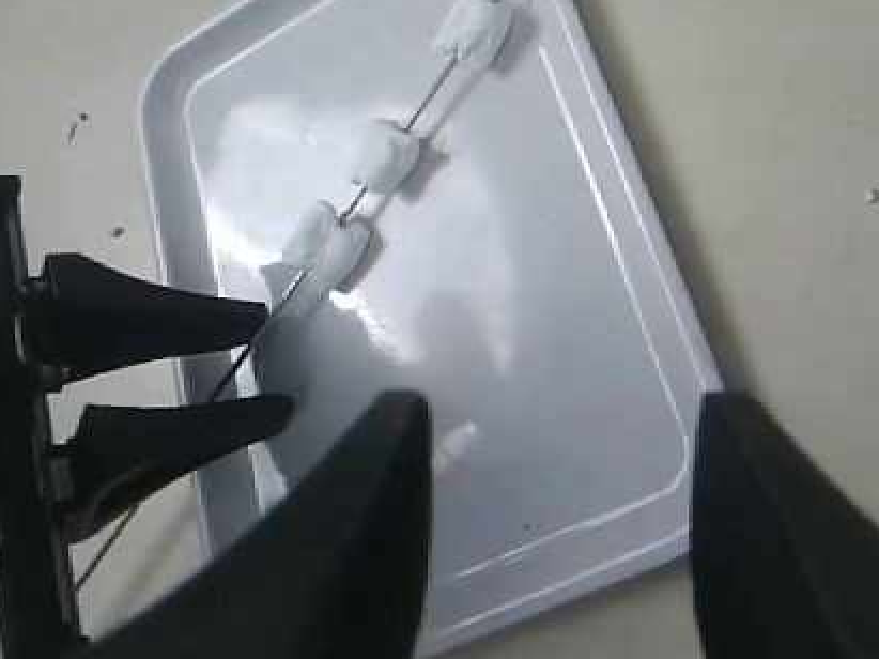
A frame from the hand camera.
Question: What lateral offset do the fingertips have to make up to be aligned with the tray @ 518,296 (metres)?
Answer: left by 0.014 metres

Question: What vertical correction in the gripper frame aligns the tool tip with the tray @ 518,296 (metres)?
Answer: down by 0.085 metres

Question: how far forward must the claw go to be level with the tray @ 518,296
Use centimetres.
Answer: 21.5 centimetres

